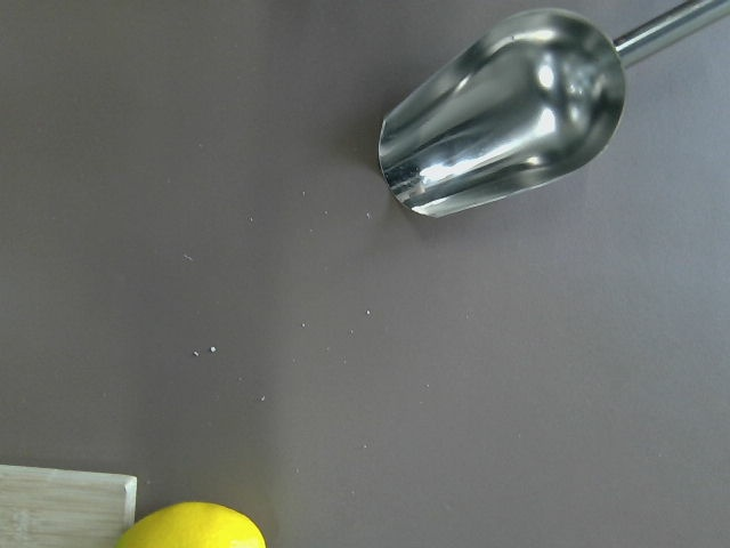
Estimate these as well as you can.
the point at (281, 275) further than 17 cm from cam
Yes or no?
Yes.

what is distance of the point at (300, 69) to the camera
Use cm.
Roughly 34.4 cm.

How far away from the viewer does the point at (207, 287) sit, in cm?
34.2 cm or so.

